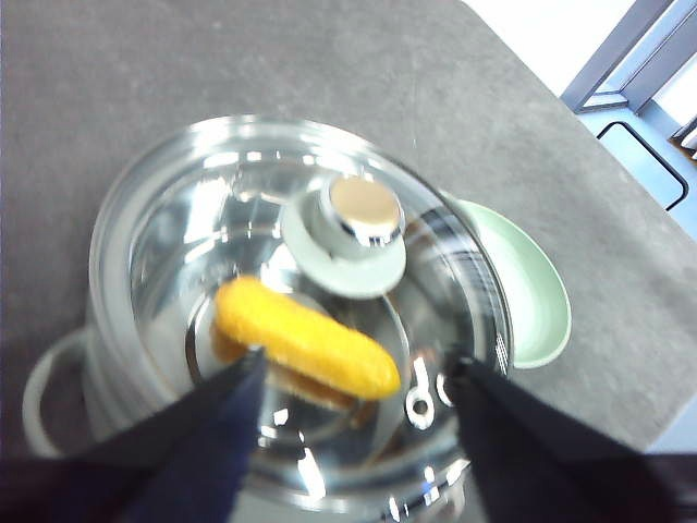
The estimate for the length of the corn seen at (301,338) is 133 mm.
